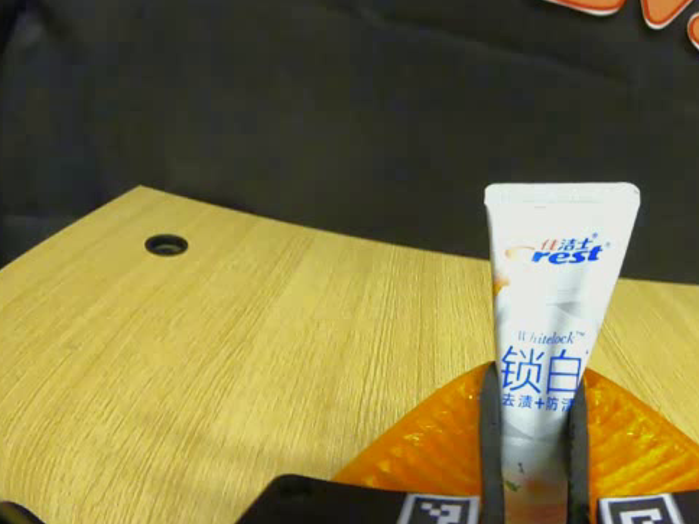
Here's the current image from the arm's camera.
Q1. Estimate depth: the white toothpaste tube @ (550, 328). Tell me briefly.
A1. The estimated depth of the white toothpaste tube @ (550, 328) from the camera is 11.2cm.

Q2. Estimate depth: pixel (643, 465). Tell me briefly.
A2. The estimated depth of pixel (643, 465) from the camera is 8.2cm.

Q3. Estimate depth: pixel (620, 223). Tell me briefly.
A3. The estimated depth of pixel (620, 223) from the camera is 9.5cm.

Q4. Estimate depth: pixel (422, 488). Tell me briefly.
A4. The estimated depth of pixel (422, 488) from the camera is 9.1cm.

